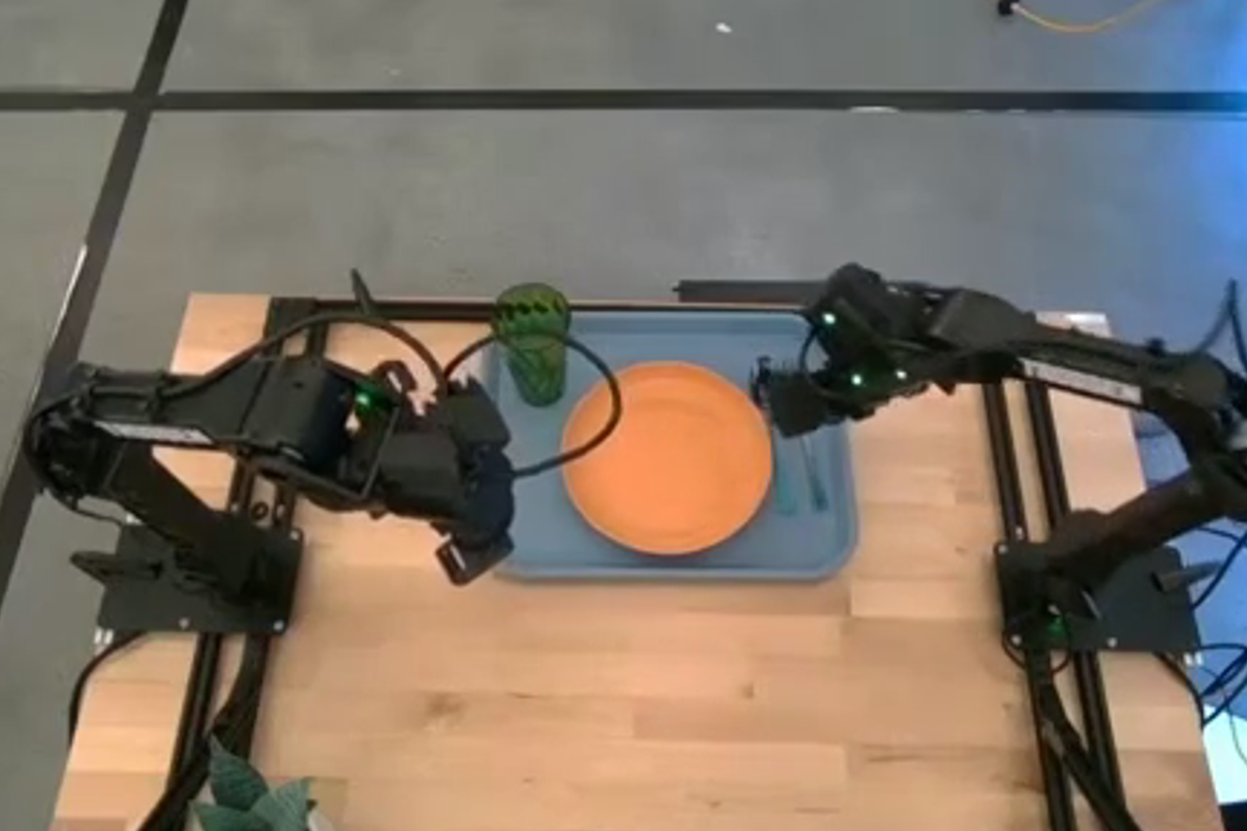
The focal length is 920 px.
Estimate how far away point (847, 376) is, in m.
0.917
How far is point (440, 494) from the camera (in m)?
0.571
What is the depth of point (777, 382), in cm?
91.7
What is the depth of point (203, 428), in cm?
55.5
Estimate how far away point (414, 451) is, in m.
0.570
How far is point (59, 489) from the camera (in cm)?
68.5
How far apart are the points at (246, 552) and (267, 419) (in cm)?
44.2
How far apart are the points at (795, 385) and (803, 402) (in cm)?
1.9
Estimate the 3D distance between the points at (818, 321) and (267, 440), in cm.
56.6
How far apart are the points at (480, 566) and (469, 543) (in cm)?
1.9
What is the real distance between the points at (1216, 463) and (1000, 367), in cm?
17.4
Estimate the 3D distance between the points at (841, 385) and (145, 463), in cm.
63.8
